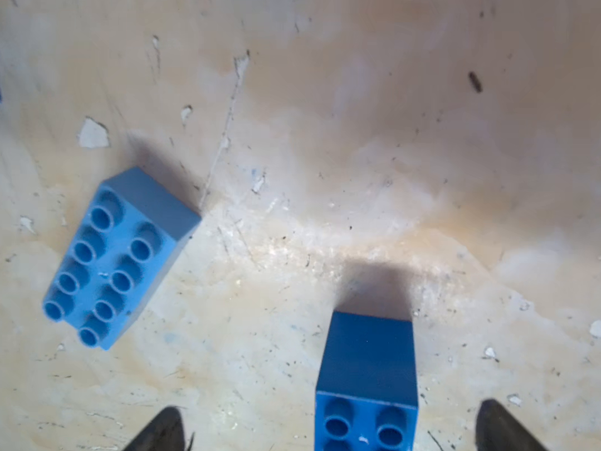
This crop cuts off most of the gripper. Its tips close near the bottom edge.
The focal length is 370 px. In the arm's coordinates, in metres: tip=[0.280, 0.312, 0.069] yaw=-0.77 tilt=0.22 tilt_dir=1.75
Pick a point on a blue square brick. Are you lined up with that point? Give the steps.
Blue square brick: pixel (365, 398)
Where the gripper would land: (357, 300)
Error right in the image: about 0.008 m
Error up in the image: about -0.009 m
Image right, in the arm's axes = (cos(yaw), sin(yaw)) = (cos(-0.77), sin(-0.77)) = (0.718, -0.696)
Image up, in the arm's axes = (-sin(yaw), cos(yaw)) = (0.696, 0.718)
Move = error right * image right + error up * image up = 0.008 * (0.718, -0.696) + (-0.009) * (0.696, 0.718) = (-0.001, -0.012) m
Target = tip + move = (0.280, 0.312) + (-0.001, -0.012) = (0.279, 0.300) m
Distance to move = sqrt((-0.001)^2 + (-0.012)^2) = 0.012 m
Lined up (within 0.02 m)? 0.012 < 0.02, so yes
